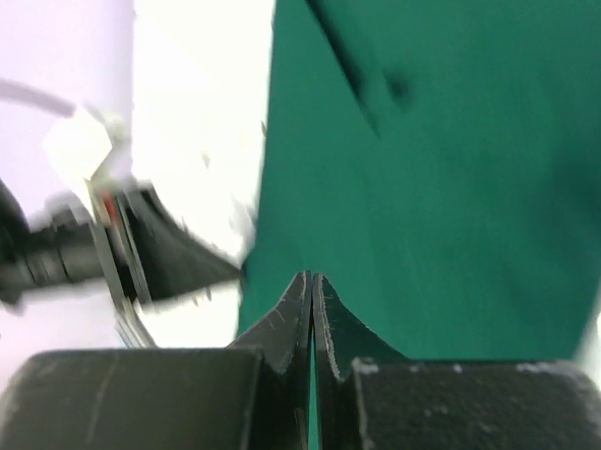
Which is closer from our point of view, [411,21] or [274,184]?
[411,21]

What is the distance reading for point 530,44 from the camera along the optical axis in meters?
0.194

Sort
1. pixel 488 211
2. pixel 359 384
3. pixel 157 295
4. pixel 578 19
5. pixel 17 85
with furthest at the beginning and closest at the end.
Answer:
pixel 17 85, pixel 157 295, pixel 488 211, pixel 578 19, pixel 359 384

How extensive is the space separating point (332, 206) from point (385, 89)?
9.2 centimetres

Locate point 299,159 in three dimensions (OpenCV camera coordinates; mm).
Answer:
(-1, -53, 329)

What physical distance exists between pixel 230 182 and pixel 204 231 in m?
0.089

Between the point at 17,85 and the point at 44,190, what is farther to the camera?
the point at 44,190

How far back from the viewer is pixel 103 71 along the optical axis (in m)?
0.597

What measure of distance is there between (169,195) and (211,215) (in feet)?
0.399

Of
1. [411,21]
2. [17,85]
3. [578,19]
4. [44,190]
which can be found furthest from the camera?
[44,190]

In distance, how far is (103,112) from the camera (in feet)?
2.033

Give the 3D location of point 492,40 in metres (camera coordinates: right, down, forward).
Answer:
(0.101, -0.098, 0.208)

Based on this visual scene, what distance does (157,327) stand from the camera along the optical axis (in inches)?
26.39

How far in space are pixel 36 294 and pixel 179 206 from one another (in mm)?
240

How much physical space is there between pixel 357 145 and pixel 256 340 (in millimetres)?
218

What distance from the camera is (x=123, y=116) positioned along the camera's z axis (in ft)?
2.101

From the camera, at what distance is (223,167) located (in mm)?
442

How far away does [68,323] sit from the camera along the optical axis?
753 millimetres

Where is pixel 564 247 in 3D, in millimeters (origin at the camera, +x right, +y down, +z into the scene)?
(130, 11, 190)

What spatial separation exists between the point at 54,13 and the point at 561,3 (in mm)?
593

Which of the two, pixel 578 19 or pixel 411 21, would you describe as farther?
pixel 411 21

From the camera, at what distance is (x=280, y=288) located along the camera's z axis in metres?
0.377

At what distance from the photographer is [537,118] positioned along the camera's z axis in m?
0.194
